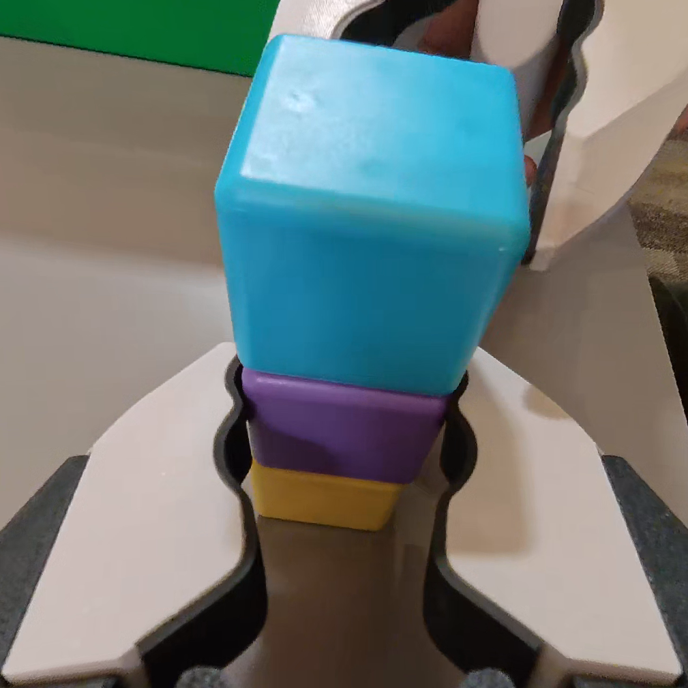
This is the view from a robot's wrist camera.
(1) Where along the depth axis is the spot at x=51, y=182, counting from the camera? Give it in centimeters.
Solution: 25.2cm
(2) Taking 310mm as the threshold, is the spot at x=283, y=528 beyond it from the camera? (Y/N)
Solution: N
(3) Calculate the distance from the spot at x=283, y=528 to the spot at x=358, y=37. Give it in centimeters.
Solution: 13.4cm
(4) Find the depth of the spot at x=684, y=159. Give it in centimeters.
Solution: 153.9cm
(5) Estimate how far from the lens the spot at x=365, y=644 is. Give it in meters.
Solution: 0.151m
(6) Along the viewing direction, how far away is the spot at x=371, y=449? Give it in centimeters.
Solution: 12.0cm
